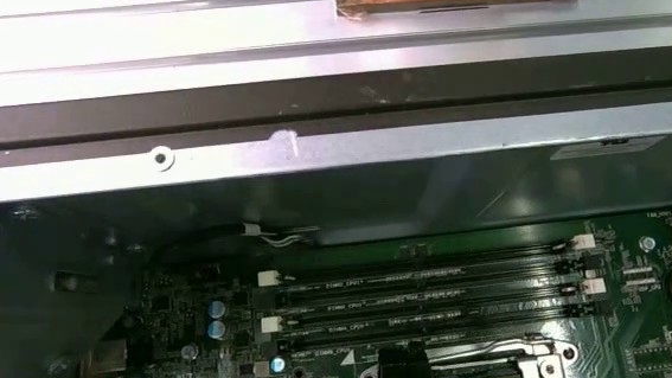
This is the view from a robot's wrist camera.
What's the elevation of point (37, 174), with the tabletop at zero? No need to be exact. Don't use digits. seventeen centimetres
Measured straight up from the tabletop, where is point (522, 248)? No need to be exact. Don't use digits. two centimetres
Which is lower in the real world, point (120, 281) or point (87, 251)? point (120, 281)
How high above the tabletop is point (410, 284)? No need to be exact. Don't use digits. two centimetres
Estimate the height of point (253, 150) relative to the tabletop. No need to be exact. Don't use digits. seventeen centimetres
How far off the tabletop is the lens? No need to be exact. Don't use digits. twenty-five centimetres
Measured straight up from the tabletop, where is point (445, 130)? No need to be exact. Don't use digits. seventeen centimetres
